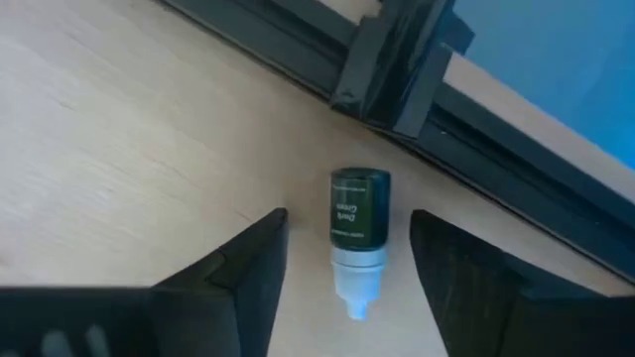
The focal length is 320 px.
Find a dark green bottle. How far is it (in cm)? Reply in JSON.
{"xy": [360, 184], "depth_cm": 9.2}
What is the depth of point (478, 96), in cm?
9.9
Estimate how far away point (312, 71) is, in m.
0.095
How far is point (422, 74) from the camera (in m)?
0.080
